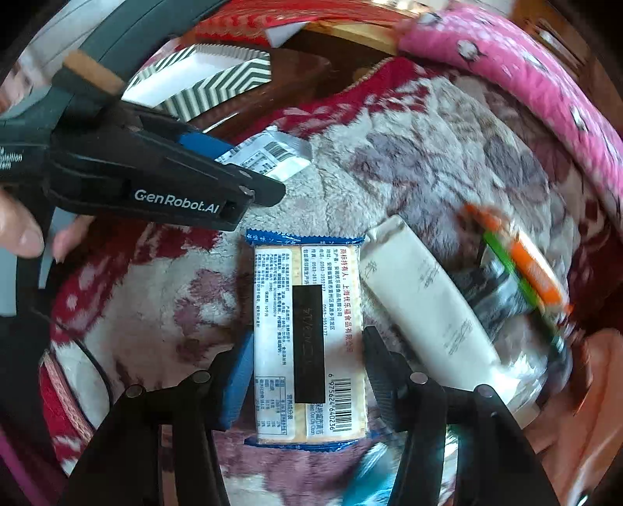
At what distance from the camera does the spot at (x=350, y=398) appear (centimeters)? 9.8
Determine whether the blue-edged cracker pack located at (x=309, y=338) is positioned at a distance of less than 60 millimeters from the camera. no
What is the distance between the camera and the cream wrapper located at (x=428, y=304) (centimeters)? 11.8
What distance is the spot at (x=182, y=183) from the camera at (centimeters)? 6.7
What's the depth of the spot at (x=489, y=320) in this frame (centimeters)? 10.5
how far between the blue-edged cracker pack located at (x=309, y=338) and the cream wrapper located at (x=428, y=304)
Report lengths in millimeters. 67
